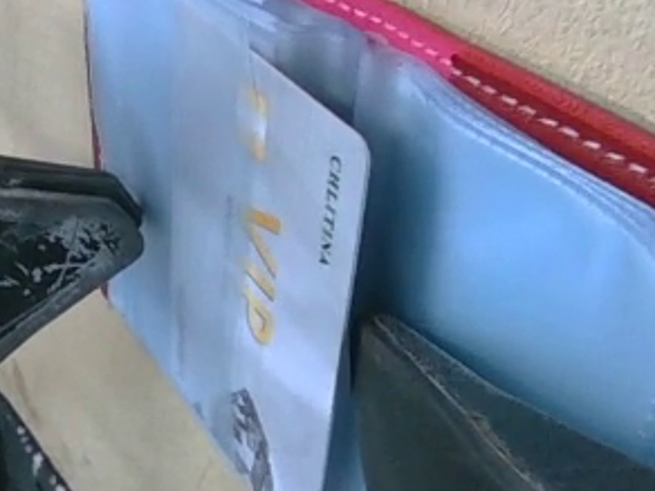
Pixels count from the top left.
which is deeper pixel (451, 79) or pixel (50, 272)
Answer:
pixel (50, 272)
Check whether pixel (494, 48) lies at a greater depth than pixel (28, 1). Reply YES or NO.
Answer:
NO
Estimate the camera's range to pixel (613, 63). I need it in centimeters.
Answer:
11.2cm
